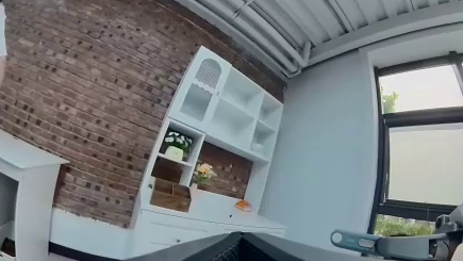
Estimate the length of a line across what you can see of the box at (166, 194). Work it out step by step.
Actual size ≈ 18.9 cm
Endpoints: (152, 191), (191, 200)
Apparent size = √((191 - 152)² + (200 - 191)²) = 40 px
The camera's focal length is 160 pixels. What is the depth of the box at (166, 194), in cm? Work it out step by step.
Distance = focal length × actual size / apparent size = 160 × 18.9 / 40 = 75.6 cm
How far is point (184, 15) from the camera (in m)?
1.322
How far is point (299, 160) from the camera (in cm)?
170.8
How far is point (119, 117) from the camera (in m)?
1.062
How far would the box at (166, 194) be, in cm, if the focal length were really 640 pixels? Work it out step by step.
Distance = focal length × actual size / apparent size = 640 × 18.9 / 40 = 302.4 cm
